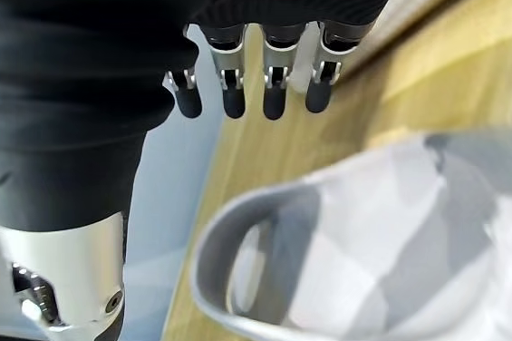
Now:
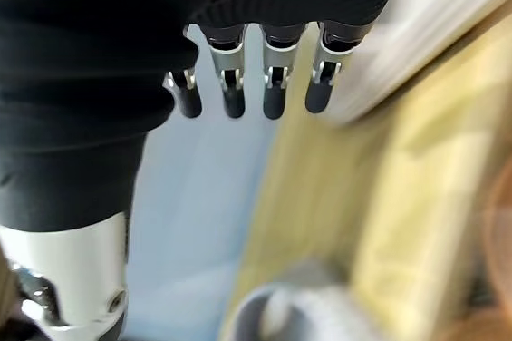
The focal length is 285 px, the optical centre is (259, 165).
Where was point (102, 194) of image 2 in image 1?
on the gripper
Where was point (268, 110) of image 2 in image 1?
on the gripper
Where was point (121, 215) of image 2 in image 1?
on the gripper
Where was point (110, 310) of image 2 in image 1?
on the gripper
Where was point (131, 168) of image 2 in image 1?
on the gripper
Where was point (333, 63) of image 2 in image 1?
on the gripper
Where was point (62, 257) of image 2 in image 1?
on the gripper
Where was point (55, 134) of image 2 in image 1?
on the gripper
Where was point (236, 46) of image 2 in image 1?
on the gripper
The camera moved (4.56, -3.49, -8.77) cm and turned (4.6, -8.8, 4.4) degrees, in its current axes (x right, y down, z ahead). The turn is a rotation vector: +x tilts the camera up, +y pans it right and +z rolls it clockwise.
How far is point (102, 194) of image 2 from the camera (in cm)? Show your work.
Match in image 1: it moves with the camera, so can't triangulate
Depth ≈ 6.5 cm
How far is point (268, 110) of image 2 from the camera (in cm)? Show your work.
Match in image 1: it moves with the camera, so can't triangulate
Depth ≈ 17.0 cm
